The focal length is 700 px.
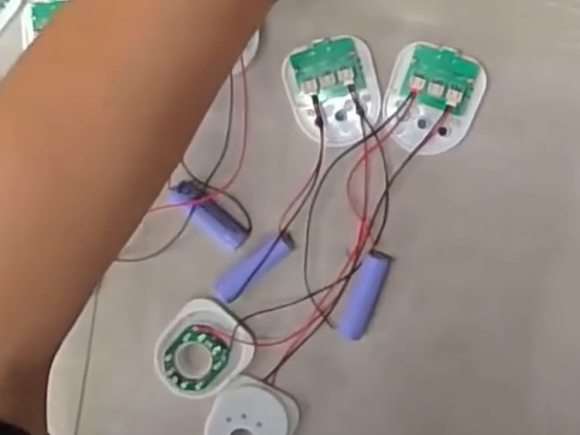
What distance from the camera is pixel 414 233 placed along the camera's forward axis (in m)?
0.39

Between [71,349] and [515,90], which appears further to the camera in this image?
[71,349]

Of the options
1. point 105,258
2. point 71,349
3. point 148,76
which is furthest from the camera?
point 71,349

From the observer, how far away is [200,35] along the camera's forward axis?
255 millimetres

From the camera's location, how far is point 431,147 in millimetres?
370

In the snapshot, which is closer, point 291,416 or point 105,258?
point 105,258

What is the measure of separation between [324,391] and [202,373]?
72mm

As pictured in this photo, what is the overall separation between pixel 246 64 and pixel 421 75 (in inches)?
3.74

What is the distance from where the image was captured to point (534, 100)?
352 mm

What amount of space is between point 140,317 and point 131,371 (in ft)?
0.11

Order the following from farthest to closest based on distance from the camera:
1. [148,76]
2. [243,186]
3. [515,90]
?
1. [243,186]
2. [515,90]
3. [148,76]

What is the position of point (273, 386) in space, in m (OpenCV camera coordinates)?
(-0.009, 0.098, 0.416)

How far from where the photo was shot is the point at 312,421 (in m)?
0.42

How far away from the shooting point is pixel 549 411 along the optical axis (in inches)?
15.90

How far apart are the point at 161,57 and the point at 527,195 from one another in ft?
0.70

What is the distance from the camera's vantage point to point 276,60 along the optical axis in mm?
379

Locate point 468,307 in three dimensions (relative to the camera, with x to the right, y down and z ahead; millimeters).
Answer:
(102, 51, 393)

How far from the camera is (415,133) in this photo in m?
0.37

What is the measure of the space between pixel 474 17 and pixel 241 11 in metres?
0.14

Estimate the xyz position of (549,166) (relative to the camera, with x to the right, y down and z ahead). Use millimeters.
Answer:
(137, -27, 357)

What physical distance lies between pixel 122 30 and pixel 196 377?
0.24 m

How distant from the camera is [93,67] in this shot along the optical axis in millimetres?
252

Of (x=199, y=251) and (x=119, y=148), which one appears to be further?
(x=199, y=251)
